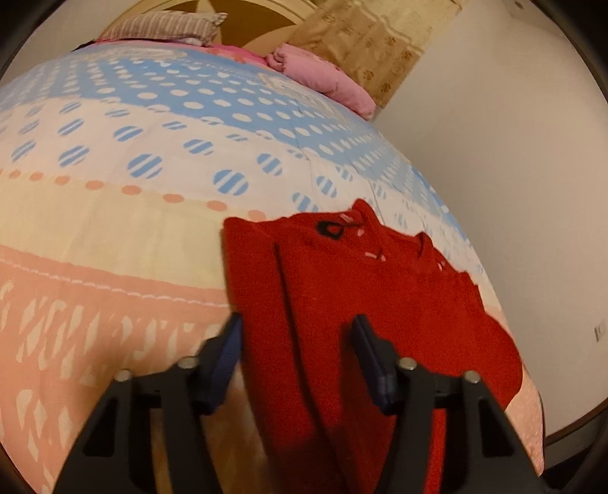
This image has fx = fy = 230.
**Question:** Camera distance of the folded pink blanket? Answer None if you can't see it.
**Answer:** 0.763 m

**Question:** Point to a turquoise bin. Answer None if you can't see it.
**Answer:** None

